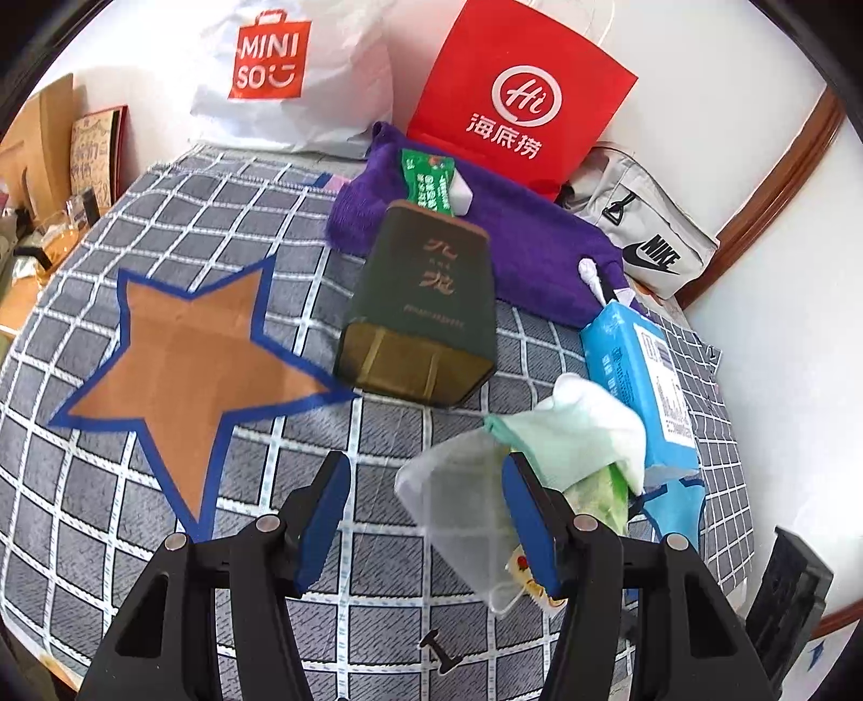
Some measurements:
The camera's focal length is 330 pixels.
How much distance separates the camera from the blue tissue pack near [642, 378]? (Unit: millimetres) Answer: About 223 mm.
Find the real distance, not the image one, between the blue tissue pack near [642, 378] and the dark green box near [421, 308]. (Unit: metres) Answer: I'd say 0.188 m.
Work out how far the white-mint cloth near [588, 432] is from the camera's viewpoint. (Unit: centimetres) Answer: It's 17.6 cm away.
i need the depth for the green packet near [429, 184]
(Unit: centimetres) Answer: About 28.2 cm.
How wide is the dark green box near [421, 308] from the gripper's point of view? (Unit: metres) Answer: roughly 0.076 m
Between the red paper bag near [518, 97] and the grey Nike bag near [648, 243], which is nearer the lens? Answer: The red paper bag, I think.
